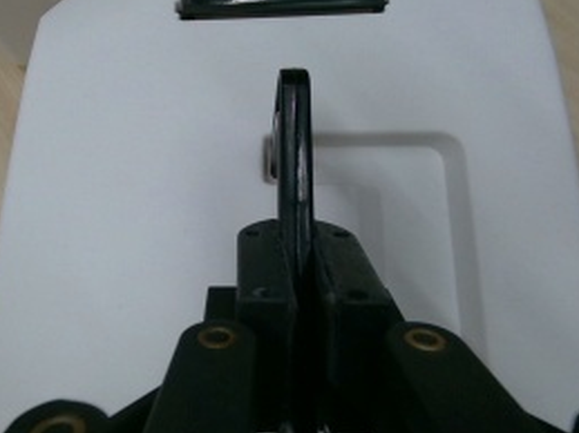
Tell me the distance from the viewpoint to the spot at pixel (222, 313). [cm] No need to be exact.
Somewhere near 9 cm.
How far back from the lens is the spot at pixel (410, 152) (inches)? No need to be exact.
Somewhere near 6 in.
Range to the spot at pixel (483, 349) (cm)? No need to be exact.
Around 13 cm.
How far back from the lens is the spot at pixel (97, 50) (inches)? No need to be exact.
It's roughly 6 in from the lens.
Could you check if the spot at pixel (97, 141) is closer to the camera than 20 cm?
yes
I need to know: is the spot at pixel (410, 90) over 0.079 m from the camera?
yes
